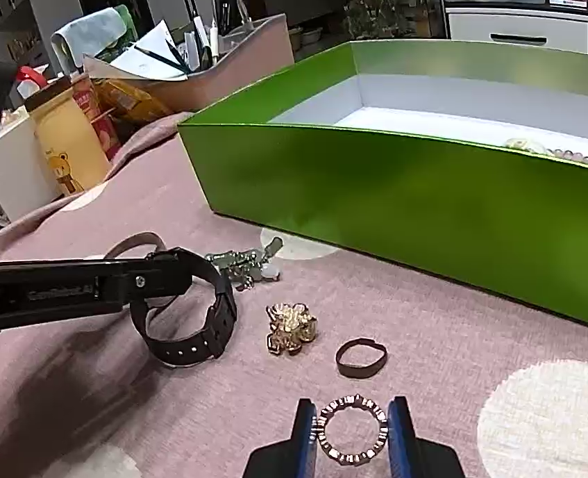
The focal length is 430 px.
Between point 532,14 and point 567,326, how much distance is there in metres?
1.75

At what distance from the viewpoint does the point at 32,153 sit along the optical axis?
1.535 ft

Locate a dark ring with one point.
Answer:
(362, 357)

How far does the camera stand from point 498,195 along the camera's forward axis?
0.494ft

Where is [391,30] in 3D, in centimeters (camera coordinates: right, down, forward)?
(42.6, -101.9, 185.0)

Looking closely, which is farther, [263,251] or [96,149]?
[96,149]

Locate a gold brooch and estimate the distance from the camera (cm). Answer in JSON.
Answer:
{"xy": [290, 328], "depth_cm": 18.5}

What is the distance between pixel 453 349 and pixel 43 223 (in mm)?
458

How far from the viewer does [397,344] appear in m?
0.18

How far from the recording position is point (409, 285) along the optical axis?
7.99 inches

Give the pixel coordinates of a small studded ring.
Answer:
(353, 430)

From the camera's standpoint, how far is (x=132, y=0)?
10.714 feet

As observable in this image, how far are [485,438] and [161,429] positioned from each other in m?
0.14

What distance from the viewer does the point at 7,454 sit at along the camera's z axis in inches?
7.11

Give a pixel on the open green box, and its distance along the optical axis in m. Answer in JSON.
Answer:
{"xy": [431, 199], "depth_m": 0.175}

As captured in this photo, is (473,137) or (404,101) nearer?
(473,137)

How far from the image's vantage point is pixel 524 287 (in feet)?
0.54

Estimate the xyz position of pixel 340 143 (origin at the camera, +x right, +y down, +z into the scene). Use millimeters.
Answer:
(20, -44, 193)

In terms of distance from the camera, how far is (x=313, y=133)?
0.20 metres

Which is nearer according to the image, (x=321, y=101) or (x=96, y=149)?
(x=321, y=101)

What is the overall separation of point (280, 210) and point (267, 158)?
3.7cm
